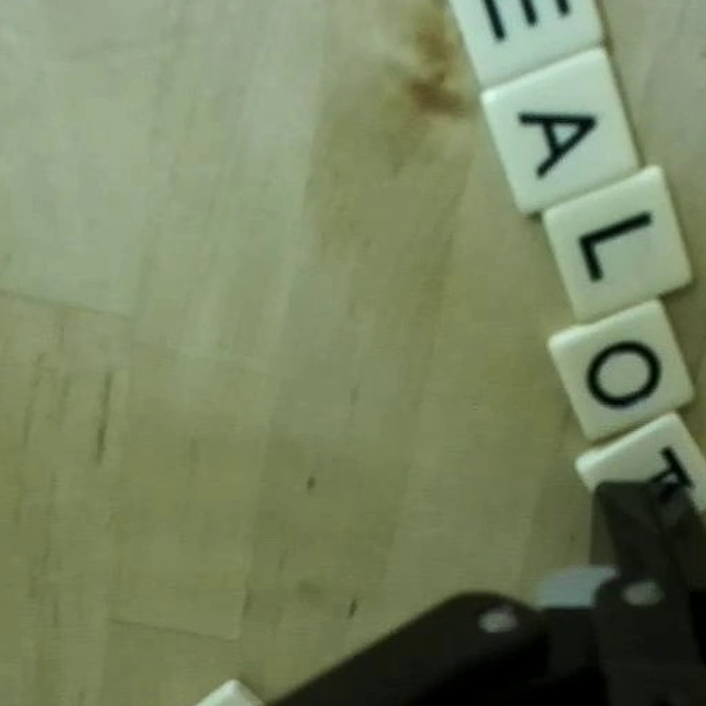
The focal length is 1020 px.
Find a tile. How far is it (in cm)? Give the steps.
Position in the image: (558, 124)
Edges: (498, 155), (622, 107)
Span in the image = √((622 − 498)² + (155 − 107)²) = 133 px
Physical span ≈ 1.9 cm
Depth = focal length × physical span / span in the image = 1020 × 1.9 / 133 = 14.6 cm
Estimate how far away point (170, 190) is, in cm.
15.5
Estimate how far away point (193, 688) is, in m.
0.188
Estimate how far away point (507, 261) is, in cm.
15.9
